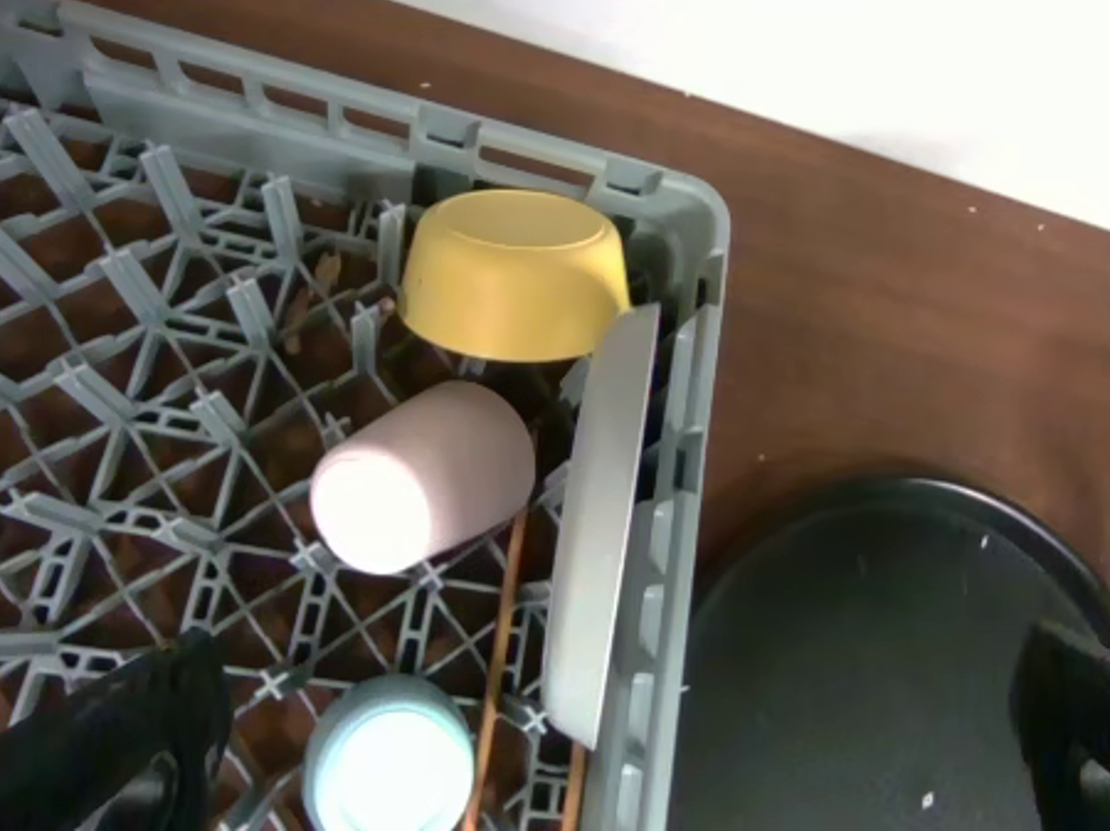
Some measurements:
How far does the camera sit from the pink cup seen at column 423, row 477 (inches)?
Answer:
Somewhere near 13.0 inches.
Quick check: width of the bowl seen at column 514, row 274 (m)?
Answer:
Probably around 0.106 meters.
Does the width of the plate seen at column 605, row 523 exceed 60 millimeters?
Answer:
no
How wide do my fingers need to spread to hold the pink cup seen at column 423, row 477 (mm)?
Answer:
roughly 66 millimeters
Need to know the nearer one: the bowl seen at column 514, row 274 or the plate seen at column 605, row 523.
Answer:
The plate is nearer.
